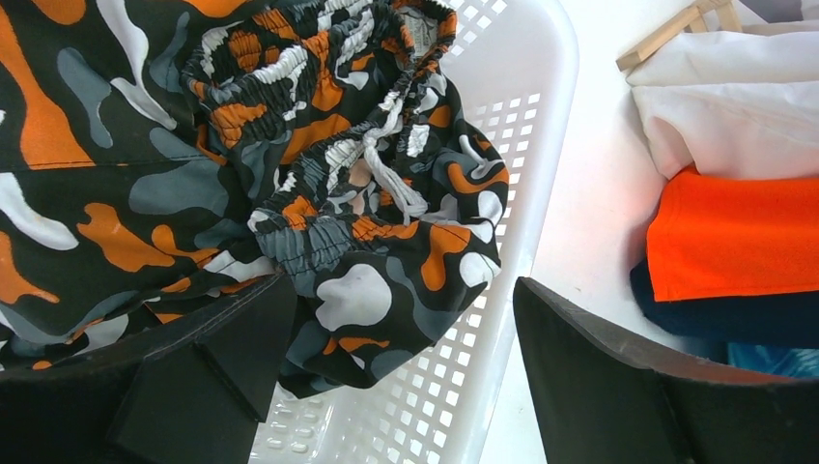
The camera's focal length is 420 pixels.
The forward distance from the fingertips along the tool axis to the camouflage fabric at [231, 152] is 6.4 cm.
The left/right displacement of the camouflage fabric relative to the tool tip is 7.8 cm left.
The basket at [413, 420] lies at roughly 22.9 cm from the camera.
